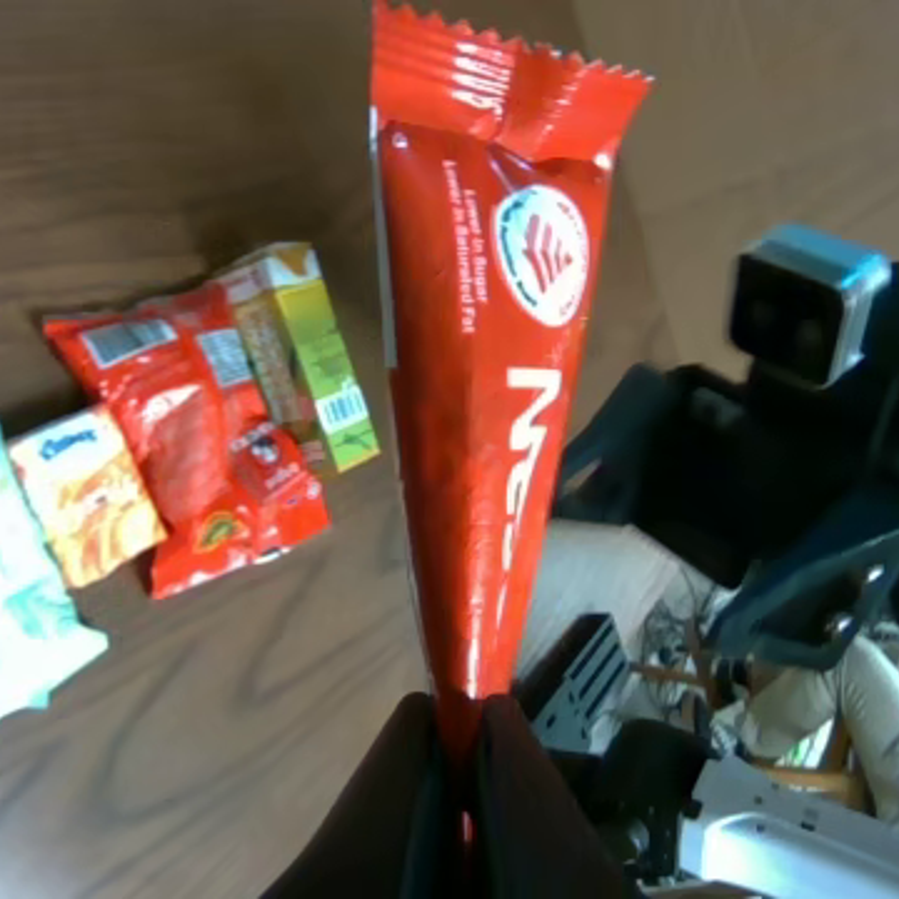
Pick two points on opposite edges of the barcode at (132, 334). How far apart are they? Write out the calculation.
Real span ≈ 4.0 cm
Edge pixels: (90, 351), (164, 322)
Span in the image = √((164 − 90)² + (351 − 322)²) = 79 px
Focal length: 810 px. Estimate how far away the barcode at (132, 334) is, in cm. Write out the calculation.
Distance = focal length × real span ÷ span in the image = 810 × 4.0 ÷ 79 = 41.0 cm
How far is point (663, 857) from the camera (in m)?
0.489
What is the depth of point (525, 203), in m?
0.098
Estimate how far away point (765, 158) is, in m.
0.858
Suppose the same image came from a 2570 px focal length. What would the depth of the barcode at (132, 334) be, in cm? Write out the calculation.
Distance = focal length × real span ÷ span in the image = 2570 × 4.0 ÷ 79 = 130.1 cm
